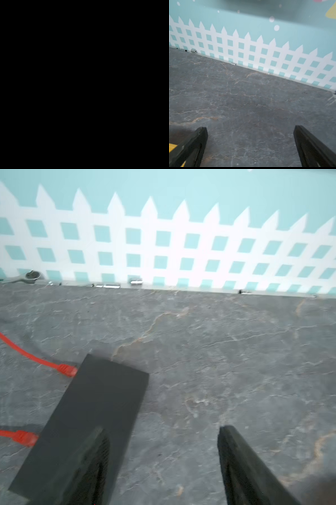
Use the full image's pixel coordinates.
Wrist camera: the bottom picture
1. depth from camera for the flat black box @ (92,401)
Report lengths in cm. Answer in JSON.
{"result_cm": 24.7}
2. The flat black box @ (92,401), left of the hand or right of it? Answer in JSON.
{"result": "left"}
